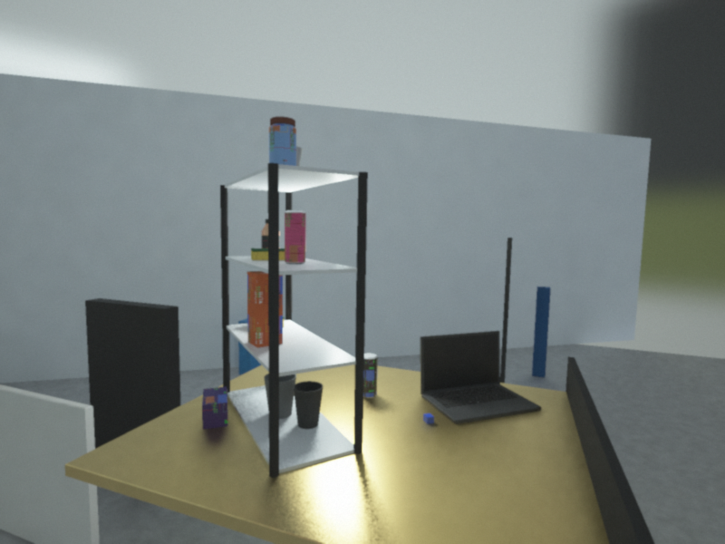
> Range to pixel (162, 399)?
About 224.5 centimeters
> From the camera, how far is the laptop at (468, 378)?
About 140.8 centimeters
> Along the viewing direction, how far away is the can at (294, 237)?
About 104.1 centimeters
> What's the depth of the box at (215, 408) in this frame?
About 111.5 centimeters
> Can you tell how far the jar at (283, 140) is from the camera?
About 92.3 centimeters
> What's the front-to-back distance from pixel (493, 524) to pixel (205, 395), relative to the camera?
About 39.8 centimeters
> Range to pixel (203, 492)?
About 84.5 centimeters
